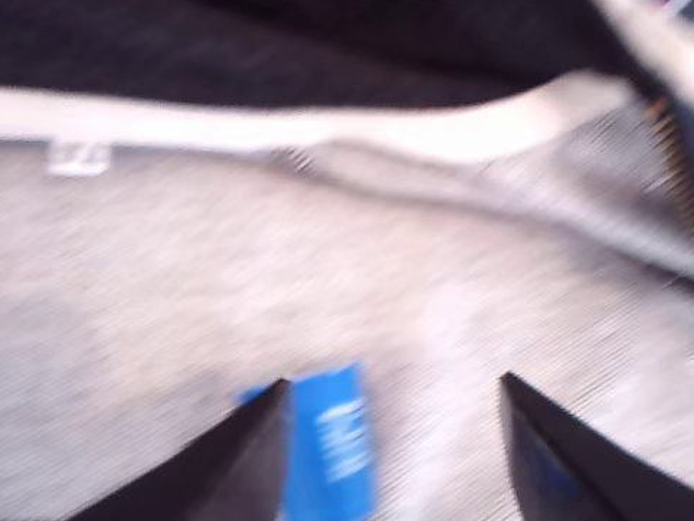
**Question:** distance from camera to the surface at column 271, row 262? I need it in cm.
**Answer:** The depth is 18.5 cm.

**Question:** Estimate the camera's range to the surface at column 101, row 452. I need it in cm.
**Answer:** The camera is 16.4 cm from the surface at column 101, row 452.

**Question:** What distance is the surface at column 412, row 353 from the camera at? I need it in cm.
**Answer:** About 18.6 cm from the camera.

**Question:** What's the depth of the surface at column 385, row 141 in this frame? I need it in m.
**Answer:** I'd estimate 0.171 m.

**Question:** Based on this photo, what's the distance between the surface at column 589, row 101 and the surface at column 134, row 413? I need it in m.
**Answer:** Just about 0.144 m.

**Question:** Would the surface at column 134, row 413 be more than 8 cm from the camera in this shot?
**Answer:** Yep

